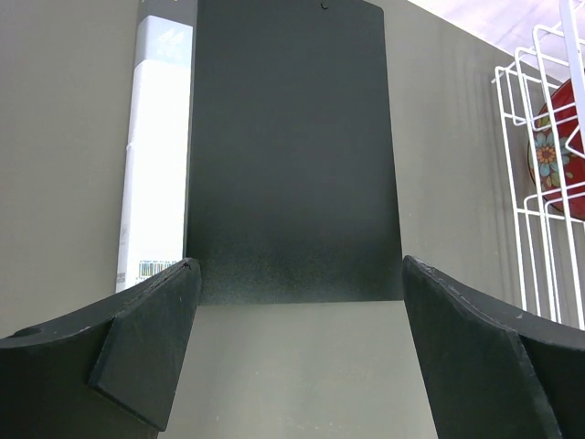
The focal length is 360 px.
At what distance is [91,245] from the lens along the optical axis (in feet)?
0.827

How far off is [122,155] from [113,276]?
92 mm

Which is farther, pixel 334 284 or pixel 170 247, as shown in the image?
pixel 334 284

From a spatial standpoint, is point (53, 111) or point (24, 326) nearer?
point (24, 326)

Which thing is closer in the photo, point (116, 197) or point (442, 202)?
point (116, 197)

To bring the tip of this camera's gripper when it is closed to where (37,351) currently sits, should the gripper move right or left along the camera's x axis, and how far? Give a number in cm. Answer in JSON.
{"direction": "left", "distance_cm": 4.5}

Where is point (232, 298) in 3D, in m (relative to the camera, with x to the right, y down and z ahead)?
(-0.048, 0.059, 0.268)

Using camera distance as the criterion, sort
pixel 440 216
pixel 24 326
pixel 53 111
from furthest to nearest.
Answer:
pixel 440 216 → pixel 53 111 → pixel 24 326

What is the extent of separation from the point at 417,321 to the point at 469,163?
12.41 inches

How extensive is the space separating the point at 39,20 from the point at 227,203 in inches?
7.98

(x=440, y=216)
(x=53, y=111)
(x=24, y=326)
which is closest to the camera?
(x=24, y=326)

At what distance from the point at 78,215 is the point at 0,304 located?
7.2 cm

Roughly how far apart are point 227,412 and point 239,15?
33.2 cm

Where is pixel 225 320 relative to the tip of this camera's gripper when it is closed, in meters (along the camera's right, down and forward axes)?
(-0.055, 0.057, 0.121)

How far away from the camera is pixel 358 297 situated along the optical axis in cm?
30.9

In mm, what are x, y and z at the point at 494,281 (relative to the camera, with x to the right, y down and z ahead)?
(204, 63, 366)

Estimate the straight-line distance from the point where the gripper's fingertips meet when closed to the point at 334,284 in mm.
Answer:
161

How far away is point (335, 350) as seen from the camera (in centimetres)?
29.4

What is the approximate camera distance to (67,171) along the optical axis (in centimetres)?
25.8

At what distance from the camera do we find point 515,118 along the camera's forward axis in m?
0.425

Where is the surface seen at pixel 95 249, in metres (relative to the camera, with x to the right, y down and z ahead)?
(-0.144, 0.021, 0.252)

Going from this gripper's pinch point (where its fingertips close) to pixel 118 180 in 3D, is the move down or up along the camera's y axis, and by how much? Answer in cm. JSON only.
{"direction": "up", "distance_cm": 4.9}

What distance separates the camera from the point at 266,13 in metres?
0.333

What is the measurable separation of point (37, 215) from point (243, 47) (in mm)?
213

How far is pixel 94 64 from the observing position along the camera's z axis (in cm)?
28.0

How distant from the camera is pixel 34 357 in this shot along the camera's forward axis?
0.058 meters

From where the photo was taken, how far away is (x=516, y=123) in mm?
430
